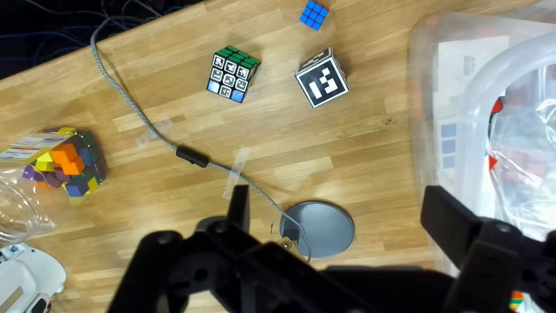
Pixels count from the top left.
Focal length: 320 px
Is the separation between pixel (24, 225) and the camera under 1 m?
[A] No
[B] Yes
[B] Yes
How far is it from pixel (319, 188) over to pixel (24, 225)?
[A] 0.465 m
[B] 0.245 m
[A] 0.465 m
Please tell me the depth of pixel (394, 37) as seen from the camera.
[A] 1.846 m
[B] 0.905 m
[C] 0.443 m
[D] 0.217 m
[C] 0.443 m
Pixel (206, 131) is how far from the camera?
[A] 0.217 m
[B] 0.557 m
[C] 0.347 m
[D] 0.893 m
[B] 0.557 m
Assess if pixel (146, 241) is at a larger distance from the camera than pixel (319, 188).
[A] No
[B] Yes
[A] No
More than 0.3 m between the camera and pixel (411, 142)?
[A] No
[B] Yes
[B] Yes
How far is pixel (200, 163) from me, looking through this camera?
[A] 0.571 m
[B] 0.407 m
[A] 0.571 m
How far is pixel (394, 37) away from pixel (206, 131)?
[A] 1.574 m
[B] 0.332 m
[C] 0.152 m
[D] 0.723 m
[B] 0.332 m
